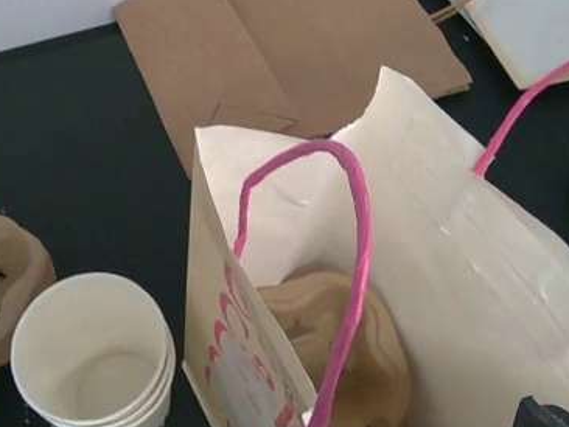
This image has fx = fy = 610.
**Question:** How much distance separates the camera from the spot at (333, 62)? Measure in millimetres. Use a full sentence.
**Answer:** Looking through the camera, the spot at (333, 62) is about 635mm away.

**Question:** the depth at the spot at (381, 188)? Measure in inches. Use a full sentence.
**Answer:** The spot at (381, 188) sits 12.4in from the camera.

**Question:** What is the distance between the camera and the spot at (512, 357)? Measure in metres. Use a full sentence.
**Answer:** The spot at (512, 357) sits 0.291m from the camera.

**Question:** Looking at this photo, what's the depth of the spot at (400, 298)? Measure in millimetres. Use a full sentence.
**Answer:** Along the camera's viewing axis, the spot at (400, 298) is 365mm out.

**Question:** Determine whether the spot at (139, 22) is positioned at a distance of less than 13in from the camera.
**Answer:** nope

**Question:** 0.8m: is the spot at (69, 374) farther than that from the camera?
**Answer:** nope

